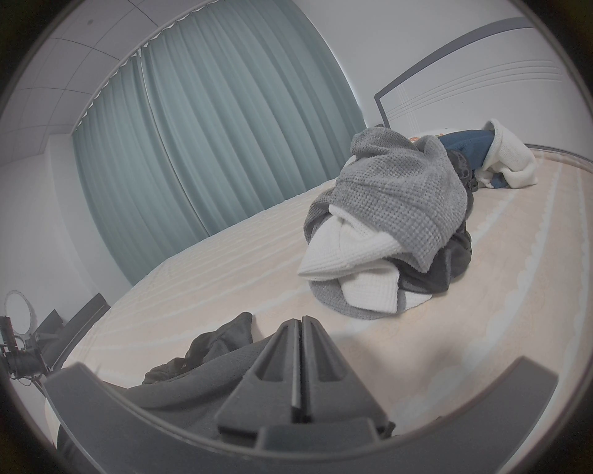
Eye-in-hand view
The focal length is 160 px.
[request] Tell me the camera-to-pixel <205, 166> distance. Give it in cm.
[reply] 116.8
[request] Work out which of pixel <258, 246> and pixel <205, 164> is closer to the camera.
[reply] pixel <258, 246>
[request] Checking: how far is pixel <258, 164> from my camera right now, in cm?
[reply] 120.6
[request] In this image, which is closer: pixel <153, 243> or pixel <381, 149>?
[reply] pixel <381, 149>
